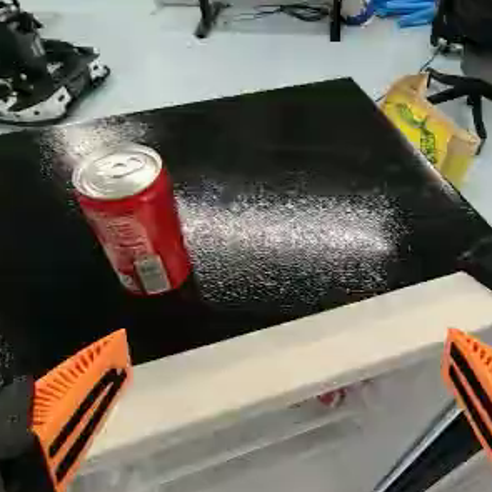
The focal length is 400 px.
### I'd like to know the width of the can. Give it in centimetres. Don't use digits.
five centimetres

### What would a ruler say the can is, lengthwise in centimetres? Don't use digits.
eleven centimetres

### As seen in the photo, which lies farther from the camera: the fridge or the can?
the fridge

